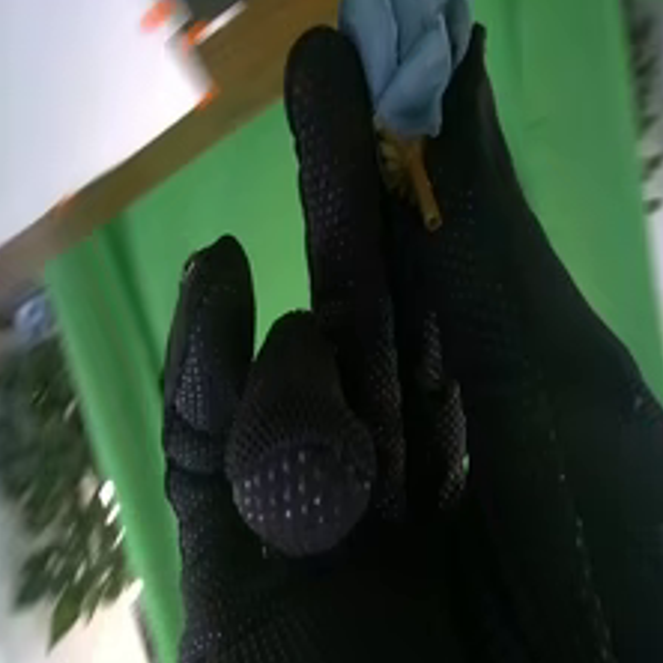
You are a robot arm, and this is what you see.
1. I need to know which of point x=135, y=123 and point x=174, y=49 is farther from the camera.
Point x=135, y=123
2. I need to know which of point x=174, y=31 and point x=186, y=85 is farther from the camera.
Point x=186, y=85
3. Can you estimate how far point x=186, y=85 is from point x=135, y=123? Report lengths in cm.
Approx. 4.9 cm
